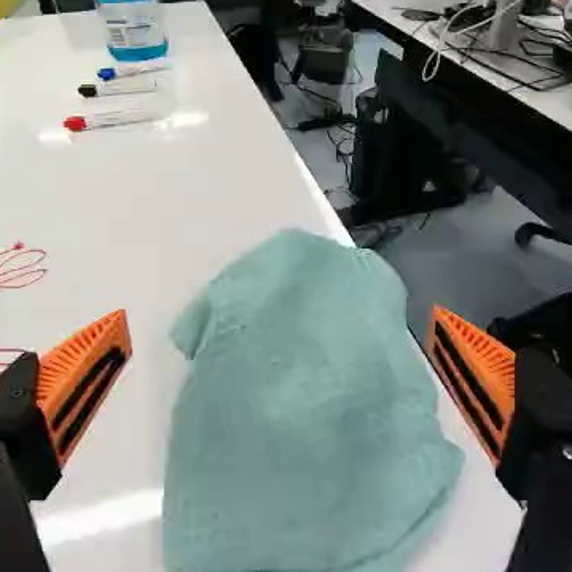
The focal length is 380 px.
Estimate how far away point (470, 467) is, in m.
0.229
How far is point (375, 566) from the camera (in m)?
0.182
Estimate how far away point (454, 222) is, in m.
1.548
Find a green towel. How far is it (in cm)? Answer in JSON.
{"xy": [311, 475], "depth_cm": 17.8}
